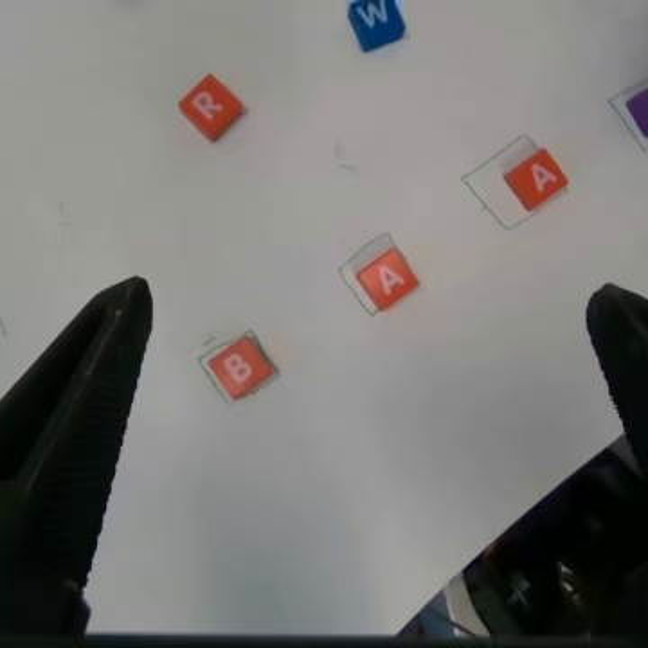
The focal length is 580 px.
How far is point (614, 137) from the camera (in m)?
0.41
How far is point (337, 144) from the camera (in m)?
0.40
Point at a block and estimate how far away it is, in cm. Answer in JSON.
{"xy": [209, 107], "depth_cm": 37.7}
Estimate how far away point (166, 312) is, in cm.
38.2
